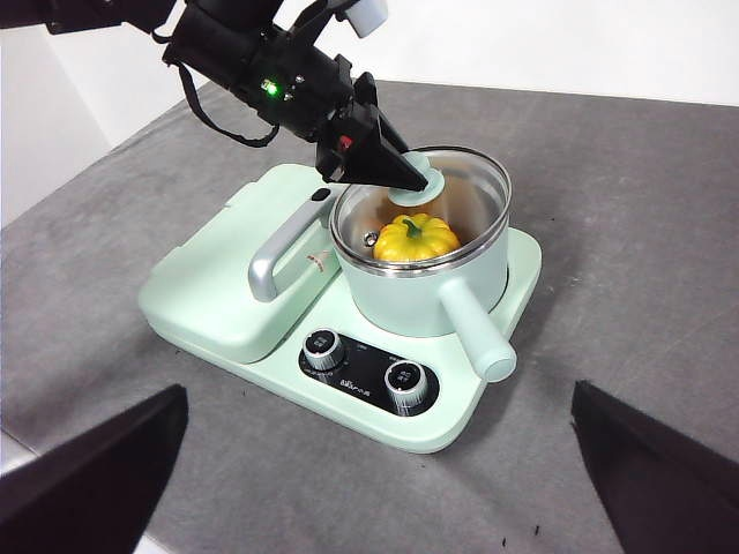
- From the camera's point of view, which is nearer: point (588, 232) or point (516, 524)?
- point (516, 524)
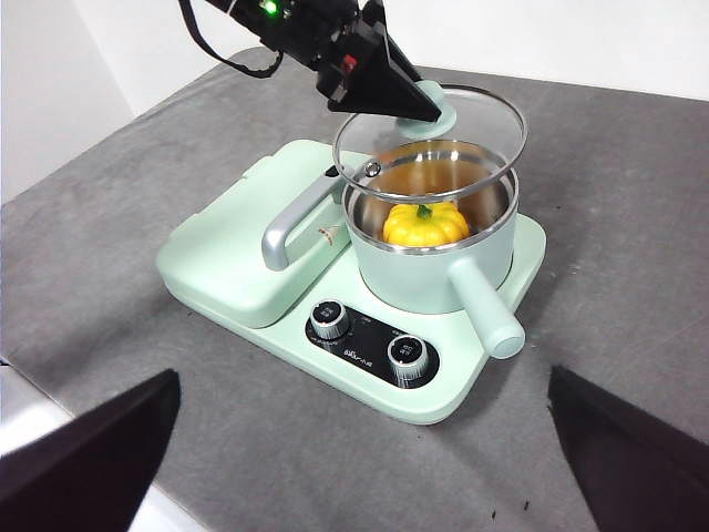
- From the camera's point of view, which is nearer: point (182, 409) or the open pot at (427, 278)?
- the open pot at (427, 278)
